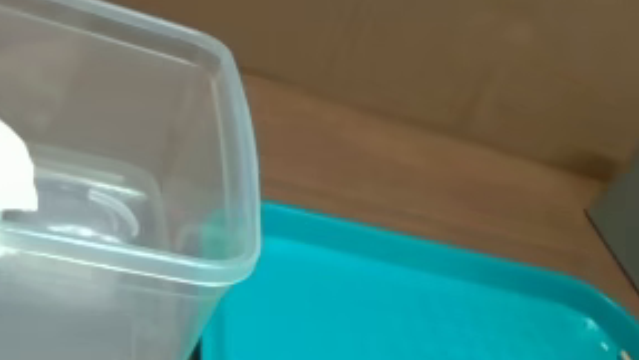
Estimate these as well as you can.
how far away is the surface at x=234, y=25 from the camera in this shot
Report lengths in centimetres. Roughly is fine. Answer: Approximately 59 cm.
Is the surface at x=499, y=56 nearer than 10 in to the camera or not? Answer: No.
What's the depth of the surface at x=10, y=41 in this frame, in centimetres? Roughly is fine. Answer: Approximately 34 cm.
